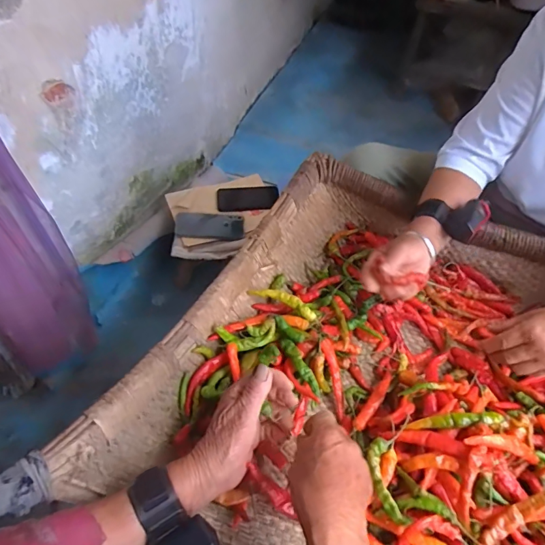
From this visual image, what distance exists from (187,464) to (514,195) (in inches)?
25.79

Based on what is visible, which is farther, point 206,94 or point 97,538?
point 206,94

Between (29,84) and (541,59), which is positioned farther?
(29,84)

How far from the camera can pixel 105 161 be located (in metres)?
0.90

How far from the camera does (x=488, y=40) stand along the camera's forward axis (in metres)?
1.55

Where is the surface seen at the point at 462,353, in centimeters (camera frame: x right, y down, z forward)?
(28.3, 12.0, 62.4)

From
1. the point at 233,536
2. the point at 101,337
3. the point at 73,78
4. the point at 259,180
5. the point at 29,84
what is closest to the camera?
the point at 233,536

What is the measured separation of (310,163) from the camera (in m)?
0.73

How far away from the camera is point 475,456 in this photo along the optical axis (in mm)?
437

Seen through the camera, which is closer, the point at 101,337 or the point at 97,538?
the point at 97,538

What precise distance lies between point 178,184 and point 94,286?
410 mm

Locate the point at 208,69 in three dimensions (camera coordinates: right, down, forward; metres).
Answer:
(-0.183, -0.581, 1.203)

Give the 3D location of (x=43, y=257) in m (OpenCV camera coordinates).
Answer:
(-0.411, -0.026, 0.751)

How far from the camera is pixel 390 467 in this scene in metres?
0.46

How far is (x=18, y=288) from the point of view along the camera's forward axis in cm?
64.6

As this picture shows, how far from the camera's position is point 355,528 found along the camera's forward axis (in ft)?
1.11

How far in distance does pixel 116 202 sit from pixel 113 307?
0.869 feet

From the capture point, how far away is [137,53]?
0.90m

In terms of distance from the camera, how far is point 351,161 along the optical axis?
0.77m

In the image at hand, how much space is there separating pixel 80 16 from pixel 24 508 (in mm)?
741

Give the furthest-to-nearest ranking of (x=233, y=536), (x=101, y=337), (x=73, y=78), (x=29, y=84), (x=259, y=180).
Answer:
(x=259, y=180), (x=101, y=337), (x=73, y=78), (x=29, y=84), (x=233, y=536)

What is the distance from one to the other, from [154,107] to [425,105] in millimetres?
1181

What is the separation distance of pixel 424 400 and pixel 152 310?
2.395 ft
